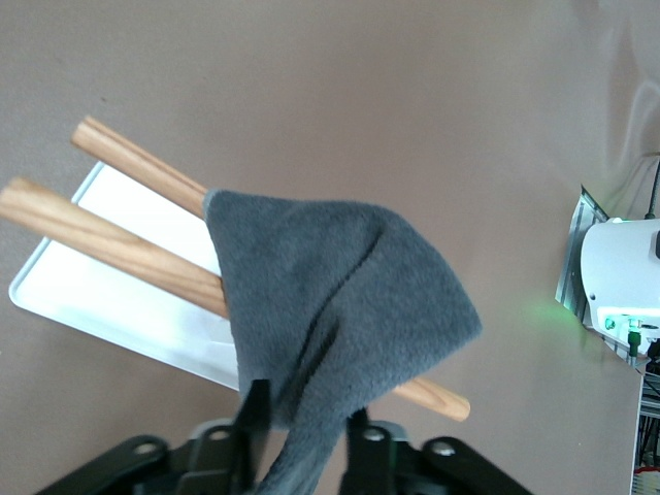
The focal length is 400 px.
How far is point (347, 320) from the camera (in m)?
0.139
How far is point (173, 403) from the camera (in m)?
0.266
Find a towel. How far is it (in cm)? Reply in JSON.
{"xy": [344, 303], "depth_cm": 14.2}
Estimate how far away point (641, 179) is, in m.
0.720
